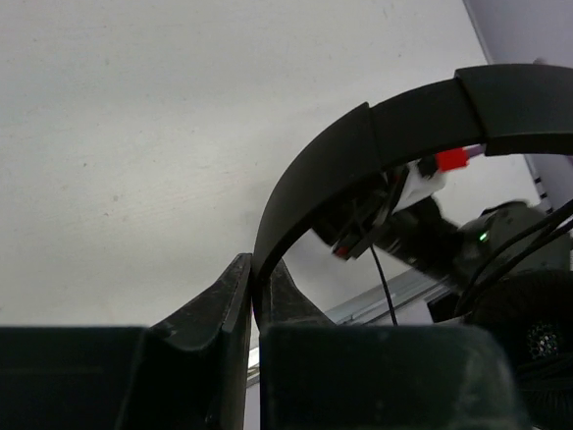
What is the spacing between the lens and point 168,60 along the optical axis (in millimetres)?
440

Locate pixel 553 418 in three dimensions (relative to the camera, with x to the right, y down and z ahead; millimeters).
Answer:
(110, 83, 159)

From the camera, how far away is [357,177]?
0.08m

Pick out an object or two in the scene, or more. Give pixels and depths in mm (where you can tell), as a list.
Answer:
- thin arched headband [380,138]: 84 mm
- padded earcup [542,349]: 158 mm
- cord [384,286]

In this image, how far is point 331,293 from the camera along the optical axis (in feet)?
1.56

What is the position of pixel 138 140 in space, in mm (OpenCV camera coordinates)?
(-160, -80, 411)

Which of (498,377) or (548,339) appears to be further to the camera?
(548,339)

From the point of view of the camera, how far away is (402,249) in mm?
348

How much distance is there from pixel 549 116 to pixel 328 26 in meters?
0.53

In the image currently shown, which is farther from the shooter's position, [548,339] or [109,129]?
[109,129]

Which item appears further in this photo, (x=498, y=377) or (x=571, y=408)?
(x=571, y=408)

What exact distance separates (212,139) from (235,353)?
1.270 ft

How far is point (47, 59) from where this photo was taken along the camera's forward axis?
38.7cm

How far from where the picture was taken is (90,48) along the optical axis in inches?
16.01

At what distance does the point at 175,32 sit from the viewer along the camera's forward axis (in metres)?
0.45

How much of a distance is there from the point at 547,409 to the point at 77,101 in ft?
1.47

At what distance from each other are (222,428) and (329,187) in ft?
0.18

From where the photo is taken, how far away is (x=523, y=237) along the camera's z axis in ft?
0.87
